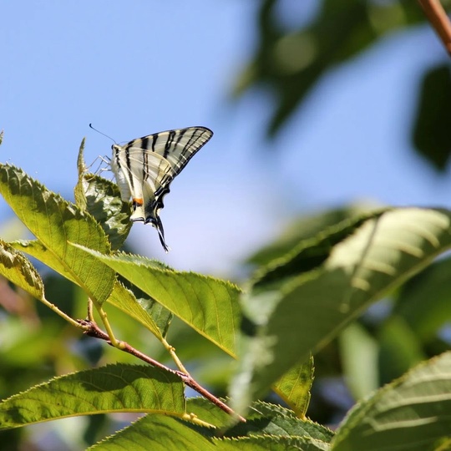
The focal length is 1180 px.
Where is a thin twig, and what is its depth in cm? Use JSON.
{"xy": [159, 365], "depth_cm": 41.2}
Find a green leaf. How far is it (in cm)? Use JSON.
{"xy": [185, 296], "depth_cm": 40.7}
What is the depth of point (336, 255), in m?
0.323
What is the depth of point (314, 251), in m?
0.329
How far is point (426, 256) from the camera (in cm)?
33.5
